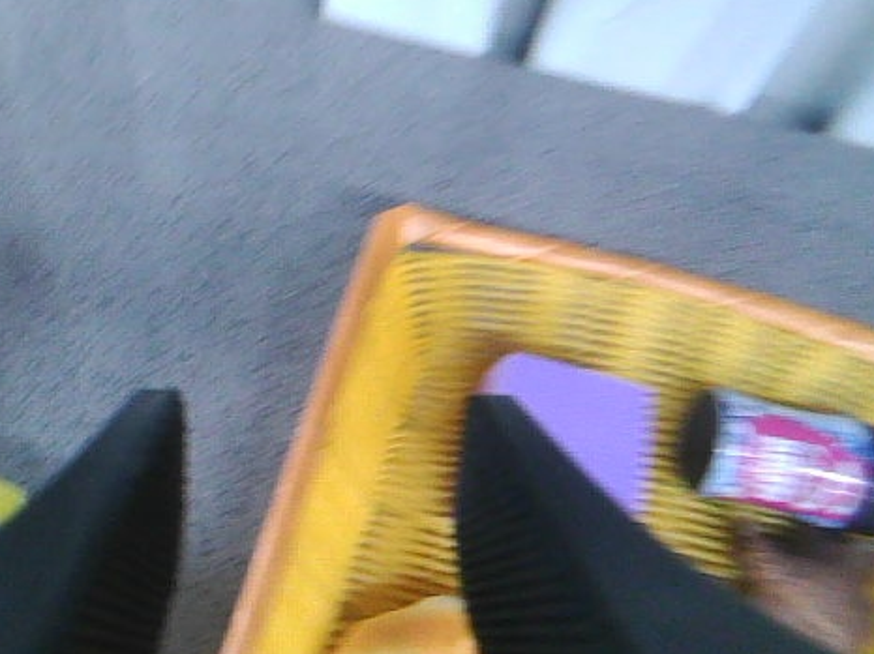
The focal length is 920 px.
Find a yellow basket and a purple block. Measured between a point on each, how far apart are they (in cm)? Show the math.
Yellow basket: at (449, 295), depth ≈ 42.0 cm
Purple block: at (599, 416), depth ≈ 37.2 cm
Gap across the image ≈ 7.0 cm
Depth gap = 42.0 - 37.2 = 4.8 cm
Distance = √(gap across the image² + depth gap²) = √(7.0² + 4.8²) = 8.5 cm
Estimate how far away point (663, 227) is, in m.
0.500
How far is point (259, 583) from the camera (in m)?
0.319
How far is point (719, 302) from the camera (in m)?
0.410
